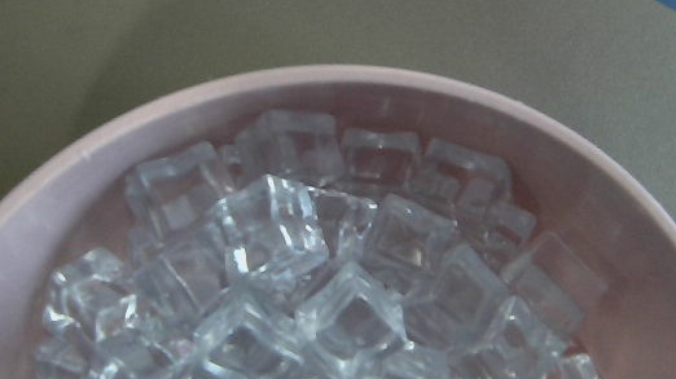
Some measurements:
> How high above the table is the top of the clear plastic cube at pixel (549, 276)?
Its top is 6.3 cm up.
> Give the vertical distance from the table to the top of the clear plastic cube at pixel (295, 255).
It reaches 6.5 cm.
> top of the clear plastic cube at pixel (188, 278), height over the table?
It reaches 6.0 cm.
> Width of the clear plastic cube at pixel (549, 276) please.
My estimate is 2.6 cm.
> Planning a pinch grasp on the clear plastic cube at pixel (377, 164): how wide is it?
Around 2.2 cm, I'd say.
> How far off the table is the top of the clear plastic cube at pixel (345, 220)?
Its top is 5.4 cm up.
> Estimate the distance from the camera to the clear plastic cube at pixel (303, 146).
18.0 cm or so.
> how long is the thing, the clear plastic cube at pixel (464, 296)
Approximately 3.0 cm.
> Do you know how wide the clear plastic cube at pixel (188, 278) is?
Roughly 2.5 cm.
